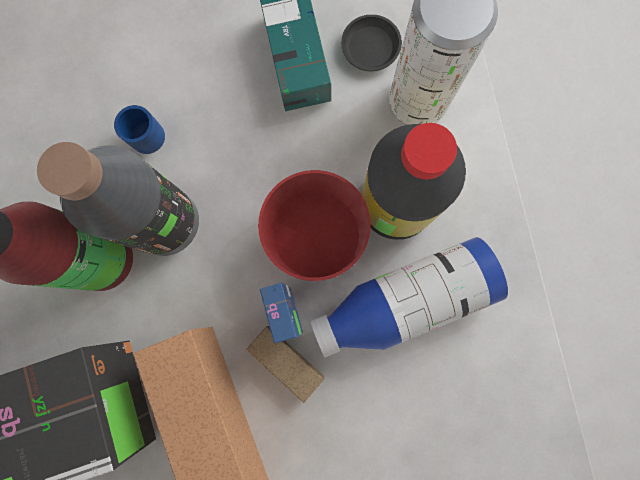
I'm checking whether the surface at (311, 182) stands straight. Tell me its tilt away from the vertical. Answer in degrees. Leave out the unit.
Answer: 4
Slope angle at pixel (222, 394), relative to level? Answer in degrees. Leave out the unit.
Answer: 90
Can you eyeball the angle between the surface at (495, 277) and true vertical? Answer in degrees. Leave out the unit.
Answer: 75
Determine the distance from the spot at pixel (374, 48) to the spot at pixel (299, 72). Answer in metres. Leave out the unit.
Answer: 0.083
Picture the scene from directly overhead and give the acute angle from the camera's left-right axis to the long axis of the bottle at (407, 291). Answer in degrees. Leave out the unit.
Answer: 22
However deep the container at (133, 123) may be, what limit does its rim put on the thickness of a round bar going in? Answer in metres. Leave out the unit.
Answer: 0.027
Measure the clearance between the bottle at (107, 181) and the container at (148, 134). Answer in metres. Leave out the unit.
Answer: 0.033
